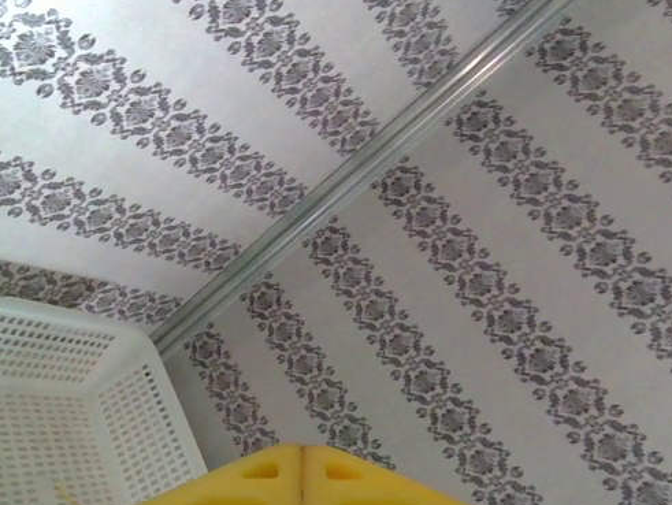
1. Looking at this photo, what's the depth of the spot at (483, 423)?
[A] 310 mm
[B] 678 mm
[B] 678 mm
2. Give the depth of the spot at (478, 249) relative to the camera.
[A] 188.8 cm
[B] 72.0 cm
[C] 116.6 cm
[B] 72.0 cm
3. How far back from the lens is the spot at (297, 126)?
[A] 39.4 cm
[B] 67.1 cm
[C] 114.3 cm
[B] 67.1 cm
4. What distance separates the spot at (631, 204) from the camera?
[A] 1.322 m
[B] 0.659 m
[B] 0.659 m
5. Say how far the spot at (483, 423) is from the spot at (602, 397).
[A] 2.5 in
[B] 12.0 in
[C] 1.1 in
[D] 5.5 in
[D] 5.5 in
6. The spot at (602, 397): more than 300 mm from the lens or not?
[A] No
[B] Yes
[B] Yes
